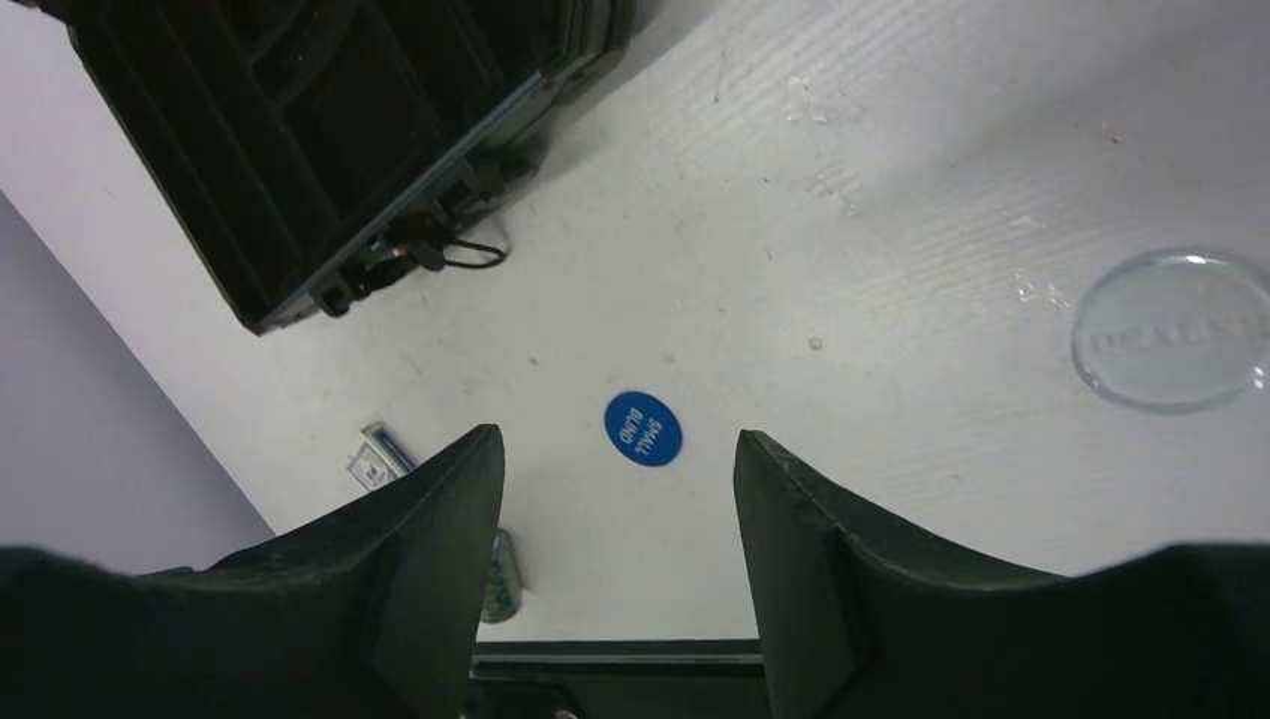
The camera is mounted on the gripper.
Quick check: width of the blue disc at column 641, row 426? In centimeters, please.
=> 4.9 centimeters
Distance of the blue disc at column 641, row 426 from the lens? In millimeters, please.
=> 369 millimeters
